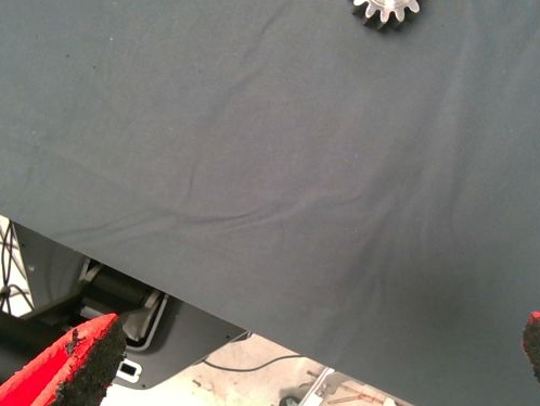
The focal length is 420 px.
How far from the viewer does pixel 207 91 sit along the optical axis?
30.1 cm

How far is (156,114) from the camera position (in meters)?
0.307

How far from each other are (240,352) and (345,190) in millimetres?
1045

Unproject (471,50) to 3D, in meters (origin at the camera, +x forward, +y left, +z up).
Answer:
(0.279, -0.137, 0.104)

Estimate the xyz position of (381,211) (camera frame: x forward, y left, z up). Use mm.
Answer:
(309, -84, -6)

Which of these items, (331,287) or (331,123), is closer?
(331,123)

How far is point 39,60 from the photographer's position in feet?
0.999

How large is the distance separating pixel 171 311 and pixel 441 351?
715 mm

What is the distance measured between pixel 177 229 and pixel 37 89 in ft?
0.463

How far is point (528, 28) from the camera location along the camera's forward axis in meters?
0.272

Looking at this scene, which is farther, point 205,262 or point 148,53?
point 205,262

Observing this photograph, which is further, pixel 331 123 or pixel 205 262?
pixel 205 262

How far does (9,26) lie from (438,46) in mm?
298

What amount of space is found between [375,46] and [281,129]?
8.7 cm

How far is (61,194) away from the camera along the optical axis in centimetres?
32.5

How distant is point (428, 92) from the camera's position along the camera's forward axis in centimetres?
28.9

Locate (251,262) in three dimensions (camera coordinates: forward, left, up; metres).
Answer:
(0.325, 0.015, -0.046)

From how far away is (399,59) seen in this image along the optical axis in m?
0.286

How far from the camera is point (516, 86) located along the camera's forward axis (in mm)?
281

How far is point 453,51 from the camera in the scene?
0.281m

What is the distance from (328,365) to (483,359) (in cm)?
12.7
